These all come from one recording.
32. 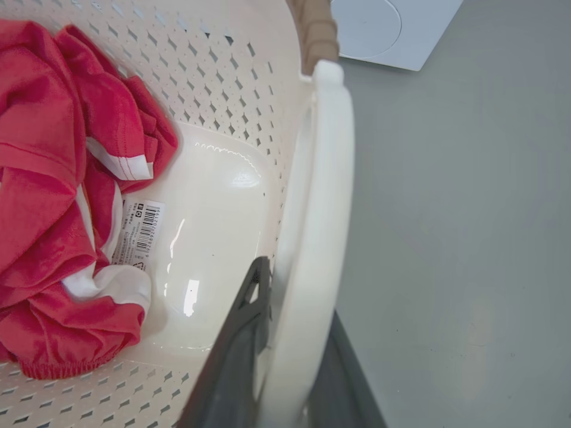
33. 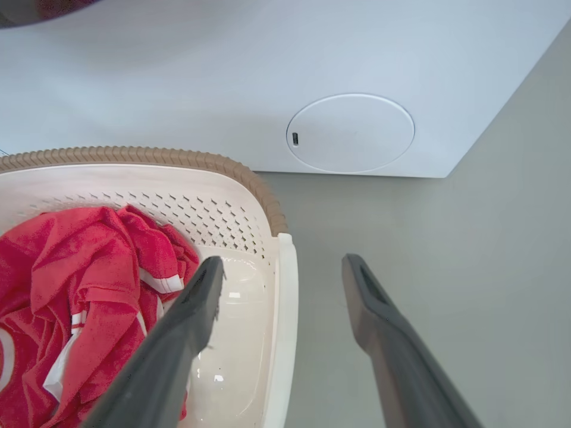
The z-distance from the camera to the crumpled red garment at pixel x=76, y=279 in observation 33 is 0.23 m.
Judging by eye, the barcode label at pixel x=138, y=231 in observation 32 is 0.20 m from the camera.
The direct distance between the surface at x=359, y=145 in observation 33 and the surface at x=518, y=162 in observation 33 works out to 0.20 m.
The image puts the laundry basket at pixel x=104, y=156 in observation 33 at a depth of 0.21 m.
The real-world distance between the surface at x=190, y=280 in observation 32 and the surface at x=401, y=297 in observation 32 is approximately 0.14 m.
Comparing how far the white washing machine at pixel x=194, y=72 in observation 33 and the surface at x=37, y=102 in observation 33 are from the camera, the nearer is the white washing machine at pixel x=194, y=72 in observation 33.
